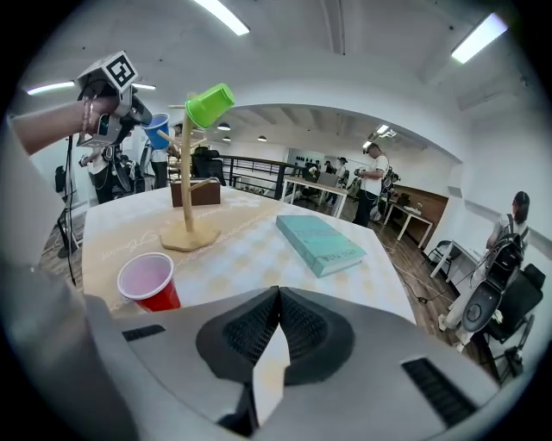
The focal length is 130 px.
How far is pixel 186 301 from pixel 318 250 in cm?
28.1

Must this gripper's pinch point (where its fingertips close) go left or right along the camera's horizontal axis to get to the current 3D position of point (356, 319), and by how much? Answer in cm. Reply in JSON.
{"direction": "right", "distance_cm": 4.7}

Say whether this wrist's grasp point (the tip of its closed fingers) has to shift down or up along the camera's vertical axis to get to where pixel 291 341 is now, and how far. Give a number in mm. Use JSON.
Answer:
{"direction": "down", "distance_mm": 39}

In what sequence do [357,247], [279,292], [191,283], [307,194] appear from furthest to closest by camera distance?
[307,194], [357,247], [191,283], [279,292]

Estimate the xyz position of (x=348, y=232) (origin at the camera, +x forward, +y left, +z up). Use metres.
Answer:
(0.509, -0.296, -0.041)

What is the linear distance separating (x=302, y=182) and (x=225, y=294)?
8.162 ft

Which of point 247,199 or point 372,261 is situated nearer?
point 372,261

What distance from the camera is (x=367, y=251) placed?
1.298ft

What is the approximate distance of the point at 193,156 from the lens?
210.9 cm

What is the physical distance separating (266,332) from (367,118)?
3.364 metres

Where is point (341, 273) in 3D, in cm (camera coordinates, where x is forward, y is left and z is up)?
(28.4, -15.0, -12.0)

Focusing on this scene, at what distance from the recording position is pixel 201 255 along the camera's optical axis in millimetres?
261

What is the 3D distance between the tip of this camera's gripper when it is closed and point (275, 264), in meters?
0.179

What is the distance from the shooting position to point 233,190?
2.612ft

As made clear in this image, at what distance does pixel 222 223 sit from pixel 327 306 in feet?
1.311

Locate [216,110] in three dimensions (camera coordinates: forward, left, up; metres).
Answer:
(0.184, 0.116, 0.210)

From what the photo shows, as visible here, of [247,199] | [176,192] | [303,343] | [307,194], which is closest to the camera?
[303,343]

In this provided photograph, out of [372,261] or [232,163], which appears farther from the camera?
[232,163]

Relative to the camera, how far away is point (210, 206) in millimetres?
519

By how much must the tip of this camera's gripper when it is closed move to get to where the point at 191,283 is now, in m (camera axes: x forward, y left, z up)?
(0.087, 0.147, -0.054)

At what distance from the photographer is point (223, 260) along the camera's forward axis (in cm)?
26.4

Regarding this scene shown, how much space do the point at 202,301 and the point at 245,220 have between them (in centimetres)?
31.2

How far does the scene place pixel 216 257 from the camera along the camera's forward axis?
26.8 cm

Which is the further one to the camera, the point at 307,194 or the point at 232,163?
the point at 307,194

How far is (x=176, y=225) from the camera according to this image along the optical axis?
1.082 feet

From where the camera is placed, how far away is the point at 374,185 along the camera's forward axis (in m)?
1.777

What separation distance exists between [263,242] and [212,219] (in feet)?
0.674
